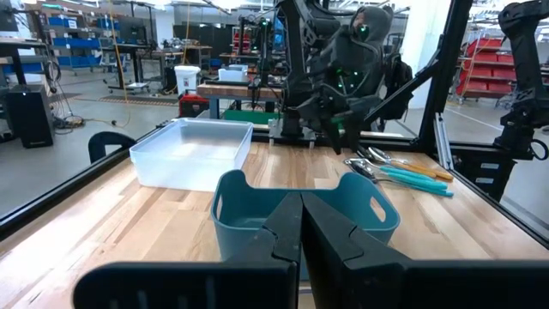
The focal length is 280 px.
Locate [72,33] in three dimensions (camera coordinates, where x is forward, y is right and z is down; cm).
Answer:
(466.3, -346.1, -208.4)

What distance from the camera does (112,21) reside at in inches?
179.68

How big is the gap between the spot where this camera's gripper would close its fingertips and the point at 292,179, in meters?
0.448

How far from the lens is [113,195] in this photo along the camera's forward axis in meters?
0.464

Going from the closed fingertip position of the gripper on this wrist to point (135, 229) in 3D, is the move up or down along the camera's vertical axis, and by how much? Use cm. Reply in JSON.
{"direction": "down", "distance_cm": 8.2}

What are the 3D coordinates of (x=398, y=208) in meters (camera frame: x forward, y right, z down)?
(0.476, 0.210, 0.088)

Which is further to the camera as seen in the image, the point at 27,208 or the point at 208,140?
the point at 208,140

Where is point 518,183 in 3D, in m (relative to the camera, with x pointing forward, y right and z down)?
(2.631, 2.321, 0.254)

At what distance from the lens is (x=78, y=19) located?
4592 mm

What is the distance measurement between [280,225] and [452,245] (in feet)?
1.336

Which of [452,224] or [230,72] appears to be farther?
[230,72]

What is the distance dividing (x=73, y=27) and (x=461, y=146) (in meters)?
5.862

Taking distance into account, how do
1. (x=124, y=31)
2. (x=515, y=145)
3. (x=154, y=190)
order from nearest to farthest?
(x=154, y=190) → (x=515, y=145) → (x=124, y=31)

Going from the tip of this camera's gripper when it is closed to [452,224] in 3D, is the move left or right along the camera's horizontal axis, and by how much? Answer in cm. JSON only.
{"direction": "right", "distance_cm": 26.8}

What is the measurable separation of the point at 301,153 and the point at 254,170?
0.161m

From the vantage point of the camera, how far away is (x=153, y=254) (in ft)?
1.114

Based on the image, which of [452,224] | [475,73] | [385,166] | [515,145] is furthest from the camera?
[475,73]

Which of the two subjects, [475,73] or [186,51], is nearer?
[186,51]

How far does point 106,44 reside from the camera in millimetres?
4809

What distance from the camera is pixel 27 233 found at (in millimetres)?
360

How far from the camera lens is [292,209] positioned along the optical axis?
87 mm

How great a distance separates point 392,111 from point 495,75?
19.393 feet

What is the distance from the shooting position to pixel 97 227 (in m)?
0.382

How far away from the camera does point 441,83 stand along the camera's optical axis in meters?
0.684

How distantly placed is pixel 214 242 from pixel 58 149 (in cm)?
336.4

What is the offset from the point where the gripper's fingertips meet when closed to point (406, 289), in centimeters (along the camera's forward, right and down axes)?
(-7.3, 0.7, -0.1)

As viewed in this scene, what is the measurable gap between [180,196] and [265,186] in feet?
0.501
